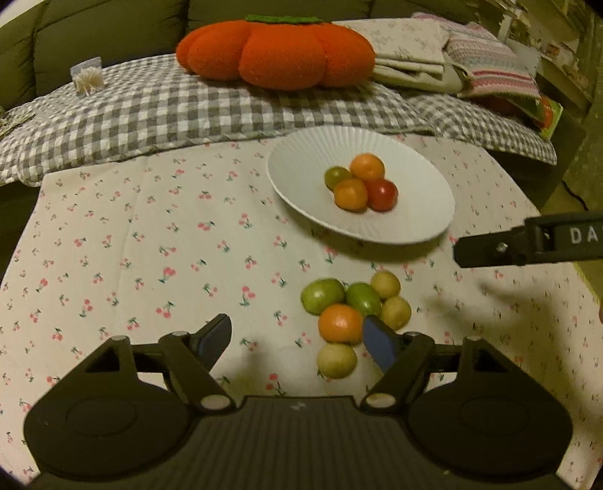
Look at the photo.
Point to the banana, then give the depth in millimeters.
I can't spot any banana.
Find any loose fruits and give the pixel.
(339,323)
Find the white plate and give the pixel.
(415,222)
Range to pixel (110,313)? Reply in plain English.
That's 201 mm.
